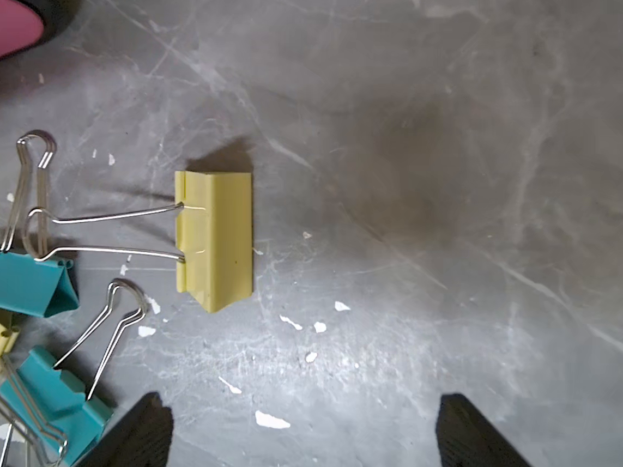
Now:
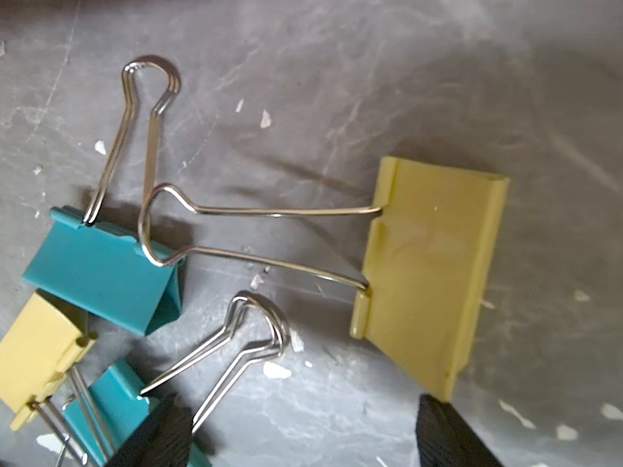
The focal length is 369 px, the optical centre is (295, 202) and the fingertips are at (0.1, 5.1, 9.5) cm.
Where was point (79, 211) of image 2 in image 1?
out of view
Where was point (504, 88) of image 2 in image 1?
[238, 117]
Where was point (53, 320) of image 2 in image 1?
out of view
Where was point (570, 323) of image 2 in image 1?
[305, 253]
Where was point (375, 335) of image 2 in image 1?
[190, 288]
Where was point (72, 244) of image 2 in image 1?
out of view
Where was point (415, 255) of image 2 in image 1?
[201, 230]
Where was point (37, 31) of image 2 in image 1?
out of view
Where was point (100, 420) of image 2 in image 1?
[27, 393]
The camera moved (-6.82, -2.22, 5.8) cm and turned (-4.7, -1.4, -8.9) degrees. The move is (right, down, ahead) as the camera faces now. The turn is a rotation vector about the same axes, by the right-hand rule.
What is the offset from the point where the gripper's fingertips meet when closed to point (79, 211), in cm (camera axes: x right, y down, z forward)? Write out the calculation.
Match in image 1: out of view, so can't triangulate
Estimated depth ≈ 13.3 cm
Right of the camera = (x − centre x) × depth ÷ focal length = (79 − 295) × 13.3 ÷ 369 = -7.8 cm
Down from the camera = (y − centre y) × depth ÷ focal length = (211 − 202) × 13.3 ÷ 369 = 0.3 cm
Offset = (right, down, depth) − fingertips = (-7.8, 0.3, 13.3) − (0.1, 5.1, 9.5) = (-7.9, -4.8, 3.8) cm
Would closing now pinch that exact spot? no
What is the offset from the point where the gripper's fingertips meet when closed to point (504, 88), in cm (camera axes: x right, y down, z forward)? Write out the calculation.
Match in image 1: (238, 117)
Lens distortion: small
With the camera's turn undone = (238, 117) rotated by (4.7, 1.4, 8.9) degrees = (262, 78)
Disparity in x = 262 − 504 = -242 px
Pixels from centre = 262 − 295 = -33 px
Depth = (focal length × move right − pixels from centre × move ahead) ÷ disparity = (369 × (-6.82) − (-33) × 5.8) ÷ (-242) = (-2516.58 − (-191.4)) ÷ (-242) = -2325.18 ÷ (-242) = 9.6 cm
Right of the camera ≈ 5.4 cm
Down from the camera ≈ -2.8 cm
Offset = (right, down, depth) − fingertips = (5.4, -2.8, 9.6) − (0.1, 5.1, 9.5) = (5.3, -7.9, 0.1) cm
Would closing now pinch that exact spot? no
